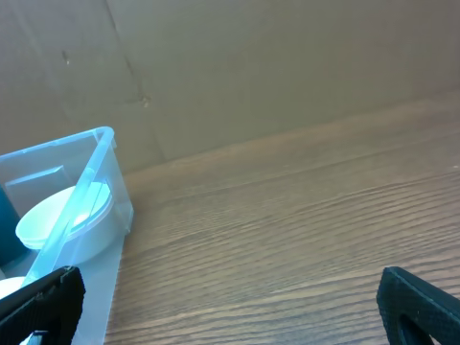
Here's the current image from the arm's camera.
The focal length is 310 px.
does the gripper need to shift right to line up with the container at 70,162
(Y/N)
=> N
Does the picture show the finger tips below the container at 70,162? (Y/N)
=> Y
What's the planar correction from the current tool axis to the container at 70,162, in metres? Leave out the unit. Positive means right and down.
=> (-0.232, 0.107)
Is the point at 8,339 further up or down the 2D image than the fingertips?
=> down
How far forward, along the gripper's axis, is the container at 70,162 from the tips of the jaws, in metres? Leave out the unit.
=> 0.348
